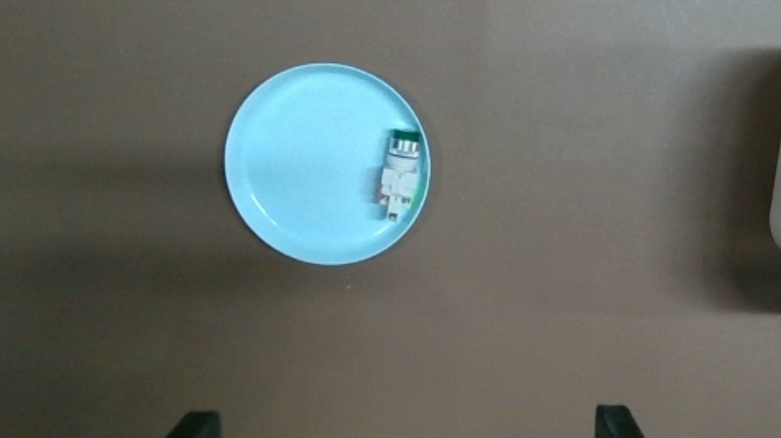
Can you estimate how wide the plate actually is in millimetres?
Around 188 mm
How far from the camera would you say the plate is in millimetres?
Around 585 mm
